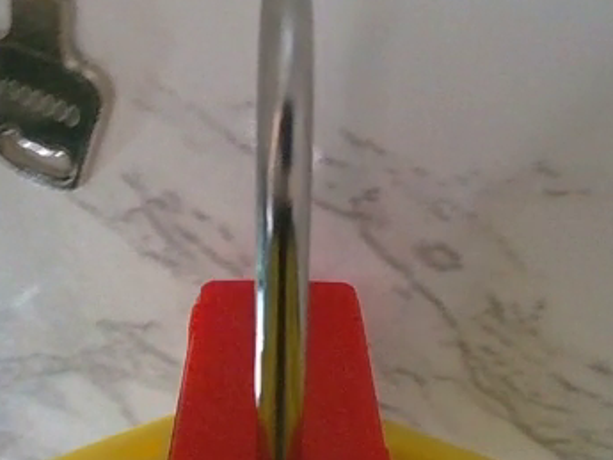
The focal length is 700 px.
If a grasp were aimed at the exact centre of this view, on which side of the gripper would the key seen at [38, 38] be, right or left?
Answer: left
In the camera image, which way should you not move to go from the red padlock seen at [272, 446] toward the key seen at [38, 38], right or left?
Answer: right
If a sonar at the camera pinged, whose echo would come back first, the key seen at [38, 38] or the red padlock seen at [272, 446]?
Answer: the red padlock
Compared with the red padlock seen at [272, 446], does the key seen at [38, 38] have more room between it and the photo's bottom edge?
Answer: yes
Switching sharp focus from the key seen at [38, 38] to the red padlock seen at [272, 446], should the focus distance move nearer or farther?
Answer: nearer
